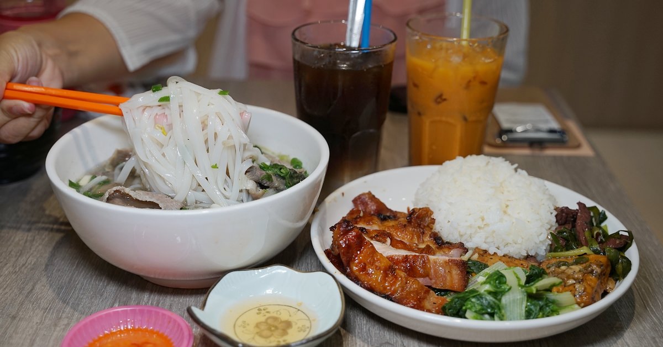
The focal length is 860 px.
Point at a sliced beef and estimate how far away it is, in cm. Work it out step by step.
Pixel: (140, 199)
Endpoints: (103, 194), (183, 204)
Size in the image = sqrt((183 - 103)^2 + (204 - 194)^2) = 81 px
Physical size: about 6.0 cm
Depth = focal length * physical size / size in the image = 860 * 6.0 / 81 = 63.7 cm
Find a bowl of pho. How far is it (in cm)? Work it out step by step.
Pixel: (189, 182)
Endpoints: (53, 188), (322, 178)
Size in the image = sqrt((322 - 53)^2 + (188 - 178)^2) = 269 px
Physical size: about 20.6 cm
Depth = focal length * physical size / size in the image = 860 * 20.6 / 269 = 65.9 cm
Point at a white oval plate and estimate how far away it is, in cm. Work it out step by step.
Pixel: (443, 324)
Endpoints: (314, 221), (605, 308)
Size in the image = sqrt((605 - 314)^2 + (308 - 221)^2) = 304 px
Physical size: about 21.5 cm
Depth = focal length * physical size / size in the image = 860 * 21.5 / 304 = 60.8 cm
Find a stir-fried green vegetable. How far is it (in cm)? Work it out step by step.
Pixel: (510, 296)
Endpoints: (448, 298), (572, 294)
Size in the image = sqrt((572 - 448)^2 + (298 - 294)^2) = 124 px
Physical size: about 8.7 cm
Depth = focal length * physical size / size in the image = 860 * 8.7 / 124 = 60.3 cm
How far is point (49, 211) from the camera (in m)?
0.771
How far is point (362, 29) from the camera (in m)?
0.756
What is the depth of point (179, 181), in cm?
65.8
